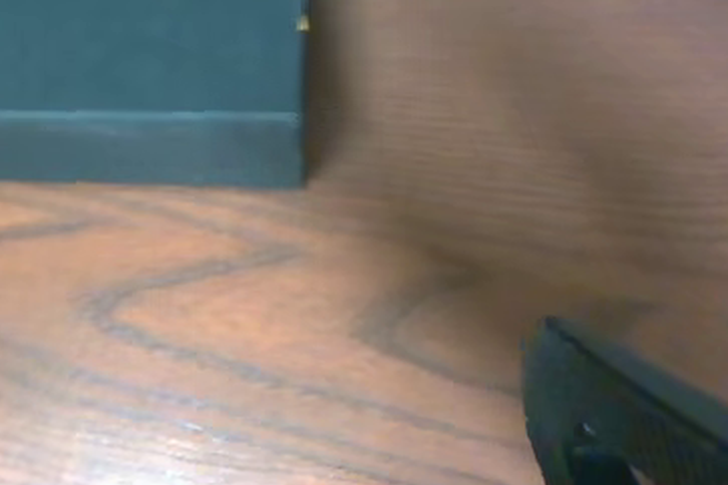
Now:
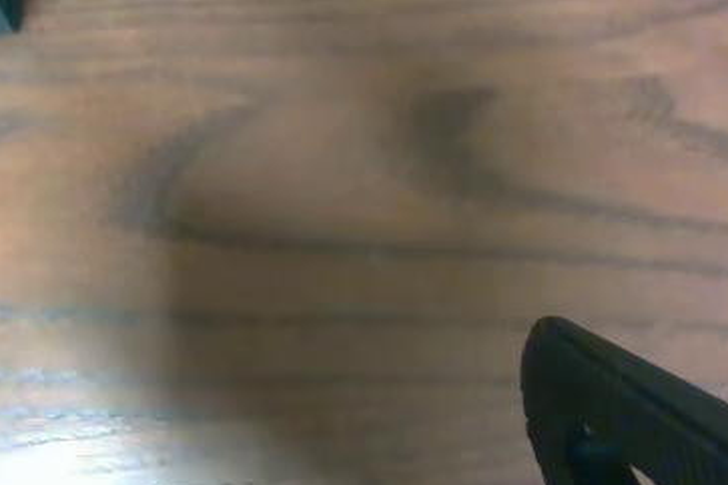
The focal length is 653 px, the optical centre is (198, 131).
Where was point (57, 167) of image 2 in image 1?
[321, 290]
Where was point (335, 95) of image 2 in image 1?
[526, 281]
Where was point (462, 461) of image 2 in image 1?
out of view
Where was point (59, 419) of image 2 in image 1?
[306, 460]
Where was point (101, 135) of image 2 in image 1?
[353, 274]
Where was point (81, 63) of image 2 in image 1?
[344, 219]
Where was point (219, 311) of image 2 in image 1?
[422, 417]
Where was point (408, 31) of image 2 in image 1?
[589, 243]
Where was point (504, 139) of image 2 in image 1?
[653, 342]
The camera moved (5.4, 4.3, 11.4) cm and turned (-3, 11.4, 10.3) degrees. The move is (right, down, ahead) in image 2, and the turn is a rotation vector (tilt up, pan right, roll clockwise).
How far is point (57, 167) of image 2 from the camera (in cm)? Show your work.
In image 1: (321, 290)
Lens distortion: small
With the camera's turn undone = (321, 290) rotated by (3, -11.4, -10.3) degrees = (212, 239)
Shift in x = 212 − 57 = 155 px
Pixels from centre = 212 − 198 = 14 px
Depth = (focal length × move right − pixels from centre × move ahead) ÷ shift = (653 × 5.4 − 14 × 11.4) ÷ 155 = (3526.2 − 159.6) ÷ 155 = 3366.6 ÷ 155 = 21.7 cm
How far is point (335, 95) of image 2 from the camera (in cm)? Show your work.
In image 1: (526, 281)
Lens distortion: small
With the camera's turn undone = (526, 281) rotated by (3, -11.4, -10.3) degrees = (391, 191)
Shift in y = 191 − 95 = 96 px
Pixels from centre = 191 − 131 = 60 px
Depth = (focal length × move down − pixels from centre × move ahead) ÷ shift = (653 × 4.3 − 60 × 11.4) ÷ 96 = (2807.9 − 684) ÷ 96 = 2123.9 ÷ 96 = 22.1 cm
